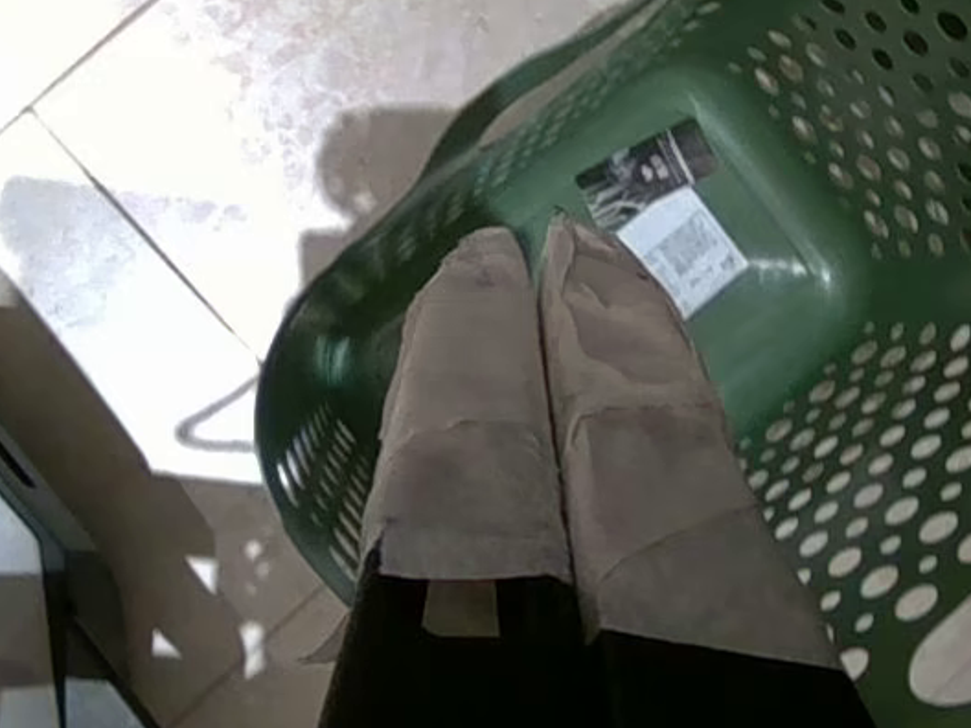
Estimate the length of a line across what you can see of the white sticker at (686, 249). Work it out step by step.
Physical size ≈ 7.1 cm
Opposite edges: (651, 207), (720, 290)
Apparent size = √((720 - 651)² + (290 - 207)²) = 108 px
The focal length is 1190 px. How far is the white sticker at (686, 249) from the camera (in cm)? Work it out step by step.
Depth = focal length · physical size / apparent size = 1190 · 7.1 / 108 = 78.2 cm
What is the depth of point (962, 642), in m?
0.811
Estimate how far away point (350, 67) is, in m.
0.742
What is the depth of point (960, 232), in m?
0.671
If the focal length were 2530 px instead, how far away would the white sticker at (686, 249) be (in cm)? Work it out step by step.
Depth = focal length · physical size / apparent size = 2530 · 7.1 / 108 = 166.3 cm
